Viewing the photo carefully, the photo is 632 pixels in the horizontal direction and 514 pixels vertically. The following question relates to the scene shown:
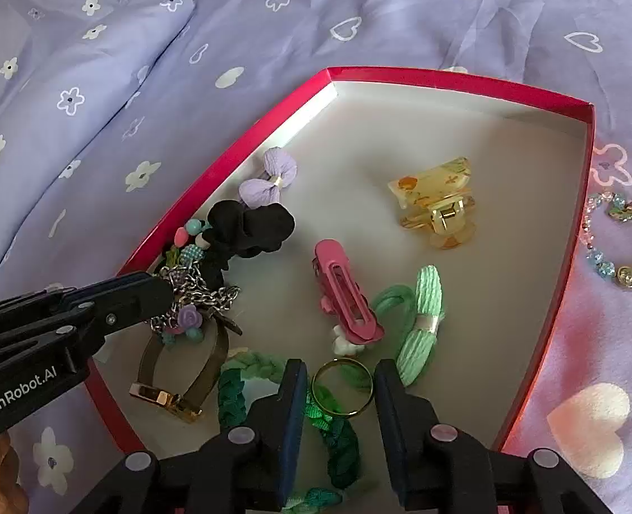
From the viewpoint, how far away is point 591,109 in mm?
142

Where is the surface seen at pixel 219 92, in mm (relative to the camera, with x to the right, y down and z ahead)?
(-108, -183, 343)

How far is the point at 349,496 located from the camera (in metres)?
0.098

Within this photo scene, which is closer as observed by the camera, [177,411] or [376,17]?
[177,411]

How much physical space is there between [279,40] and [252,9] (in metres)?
0.107

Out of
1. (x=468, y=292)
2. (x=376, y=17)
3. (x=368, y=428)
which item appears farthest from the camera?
(x=376, y=17)

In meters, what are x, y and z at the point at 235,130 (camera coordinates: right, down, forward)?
(-0.072, -0.113, 0.286)

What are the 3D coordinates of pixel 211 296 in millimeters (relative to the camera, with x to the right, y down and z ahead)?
(-53, 19, 169)

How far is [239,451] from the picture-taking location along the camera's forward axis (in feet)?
0.230

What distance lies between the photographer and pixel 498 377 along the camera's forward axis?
0.361 feet

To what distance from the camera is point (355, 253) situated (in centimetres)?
17.0

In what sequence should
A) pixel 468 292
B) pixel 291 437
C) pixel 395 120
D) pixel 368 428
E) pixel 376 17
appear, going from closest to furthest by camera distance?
pixel 291 437
pixel 368 428
pixel 468 292
pixel 395 120
pixel 376 17

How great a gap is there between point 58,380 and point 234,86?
13.46 inches

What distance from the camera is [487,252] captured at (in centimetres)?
14.5

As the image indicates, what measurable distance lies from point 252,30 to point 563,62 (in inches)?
14.58

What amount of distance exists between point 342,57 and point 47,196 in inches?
17.25

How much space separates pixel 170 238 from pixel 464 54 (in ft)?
0.918

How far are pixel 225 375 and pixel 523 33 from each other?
1.148 ft

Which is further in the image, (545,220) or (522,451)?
(545,220)

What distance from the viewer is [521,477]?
0.057 m

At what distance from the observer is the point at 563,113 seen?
162mm

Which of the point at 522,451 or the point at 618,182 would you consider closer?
the point at 522,451

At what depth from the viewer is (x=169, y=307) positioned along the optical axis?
0.525 ft
